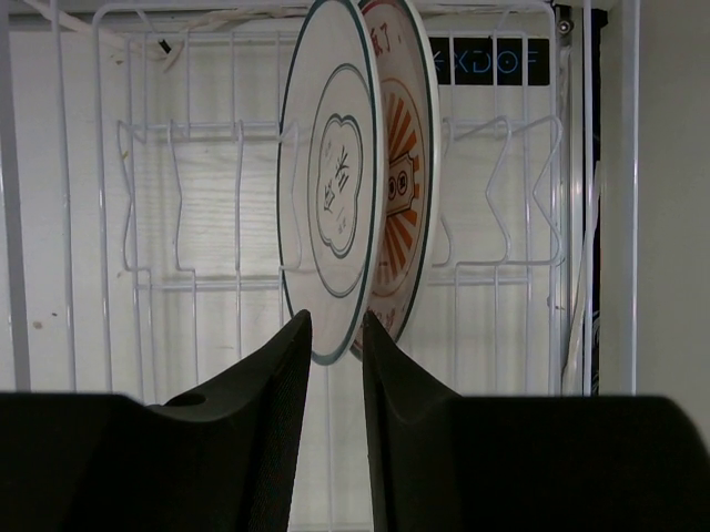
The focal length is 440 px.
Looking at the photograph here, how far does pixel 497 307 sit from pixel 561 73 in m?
0.179

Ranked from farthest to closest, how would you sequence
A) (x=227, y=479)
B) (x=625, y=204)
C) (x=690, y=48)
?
(x=625, y=204) → (x=690, y=48) → (x=227, y=479)

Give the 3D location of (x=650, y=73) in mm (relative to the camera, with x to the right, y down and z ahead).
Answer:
(198, -134, 289)

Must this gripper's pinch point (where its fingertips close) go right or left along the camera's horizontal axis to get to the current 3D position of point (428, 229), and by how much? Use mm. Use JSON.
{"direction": "right", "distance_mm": 31}

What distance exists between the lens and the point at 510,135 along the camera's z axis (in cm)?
31.7

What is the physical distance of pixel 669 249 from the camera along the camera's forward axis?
0.276 metres

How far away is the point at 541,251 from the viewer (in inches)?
12.82

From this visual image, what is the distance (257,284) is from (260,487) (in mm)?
254

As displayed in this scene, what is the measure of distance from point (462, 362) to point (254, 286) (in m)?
0.167

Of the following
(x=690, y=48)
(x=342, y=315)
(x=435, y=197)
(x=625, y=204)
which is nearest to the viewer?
(x=435, y=197)

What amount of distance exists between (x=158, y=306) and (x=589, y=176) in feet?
1.105

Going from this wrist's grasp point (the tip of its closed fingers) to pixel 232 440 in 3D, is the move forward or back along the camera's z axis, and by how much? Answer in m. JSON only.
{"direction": "back", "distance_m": 0.089}

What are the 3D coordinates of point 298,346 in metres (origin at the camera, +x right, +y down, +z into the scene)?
(-0.017, 0.022, 0.127)

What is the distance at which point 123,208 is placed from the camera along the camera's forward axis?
32.3 centimetres

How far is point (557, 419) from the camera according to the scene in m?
0.033

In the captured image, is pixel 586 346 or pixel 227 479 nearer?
pixel 227 479

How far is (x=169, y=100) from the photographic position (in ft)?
1.043

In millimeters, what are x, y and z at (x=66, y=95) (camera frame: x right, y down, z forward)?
(-214, -131, 318)

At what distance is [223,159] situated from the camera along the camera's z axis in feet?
1.052

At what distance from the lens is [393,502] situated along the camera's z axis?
0.228ft

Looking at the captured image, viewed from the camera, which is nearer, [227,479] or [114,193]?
[227,479]

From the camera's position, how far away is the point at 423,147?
15.0 cm

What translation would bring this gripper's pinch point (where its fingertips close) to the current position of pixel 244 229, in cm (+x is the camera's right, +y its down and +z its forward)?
(-7.6, -4.8, 17.4)

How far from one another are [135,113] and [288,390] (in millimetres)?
295

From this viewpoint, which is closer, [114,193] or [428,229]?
[428,229]

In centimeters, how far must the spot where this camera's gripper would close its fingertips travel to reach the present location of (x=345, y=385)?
19.3
